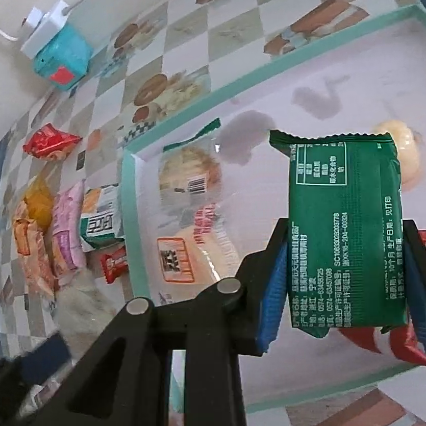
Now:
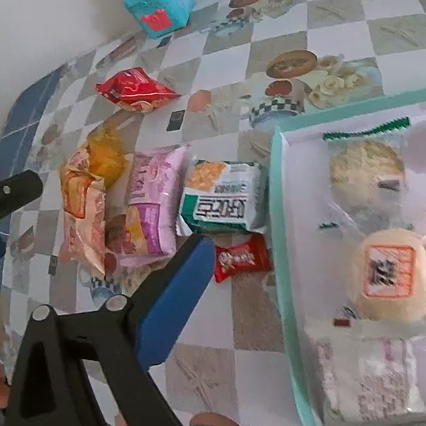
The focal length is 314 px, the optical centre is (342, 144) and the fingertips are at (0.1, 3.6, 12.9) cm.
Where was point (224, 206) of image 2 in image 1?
[101, 222]
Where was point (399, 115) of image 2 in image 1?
[216, 114]
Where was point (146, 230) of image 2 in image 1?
[63, 252]
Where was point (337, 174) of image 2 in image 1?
[164, 181]
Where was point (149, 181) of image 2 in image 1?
[60, 214]
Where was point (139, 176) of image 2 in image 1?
[55, 212]
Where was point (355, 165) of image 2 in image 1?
[174, 171]
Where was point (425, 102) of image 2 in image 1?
[235, 96]
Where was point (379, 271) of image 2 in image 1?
[167, 259]
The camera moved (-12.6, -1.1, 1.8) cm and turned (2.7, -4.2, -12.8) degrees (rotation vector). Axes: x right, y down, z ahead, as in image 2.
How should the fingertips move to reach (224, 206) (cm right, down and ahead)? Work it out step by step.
In image 1: (101, 222)
Lens distortion: too large to triangulate
Depth by eye ~ 20.8 cm
Right of the camera ~ -8.4 cm
Down from the camera ~ 4.4 cm
Offset = (right, down, depth) - fingertips = (-8.4, 4.4, 20.8) - (0.1, 3.6, 12.9) = (-8.5, 0.8, 7.9) cm
Between the fingers? no
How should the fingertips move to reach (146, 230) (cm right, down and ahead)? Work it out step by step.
In image 1: (63, 252)
Lens distortion: too large to triangulate
Depth by eye ~ 19.8 cm
Right of the camera ~ -14.8 cm
Down from the camera ~ 6.5 cm
Offset = (right, down, depth) - fingertips = (-14.8, 6.5, 19.8) - (0.1, 3.6, 12.9) = (-14.9, 2.9, 6.9) cm
Between the fingers? no
